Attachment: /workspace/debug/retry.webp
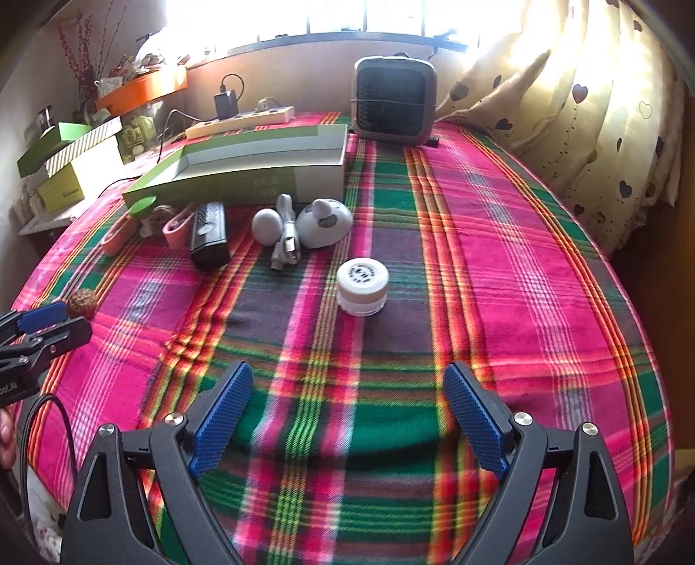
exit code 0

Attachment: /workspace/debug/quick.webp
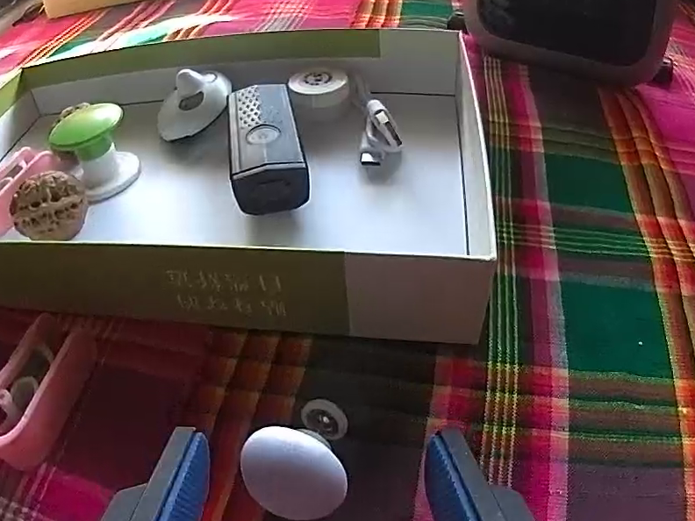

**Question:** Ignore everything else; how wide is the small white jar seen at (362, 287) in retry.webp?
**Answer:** 26 mm.

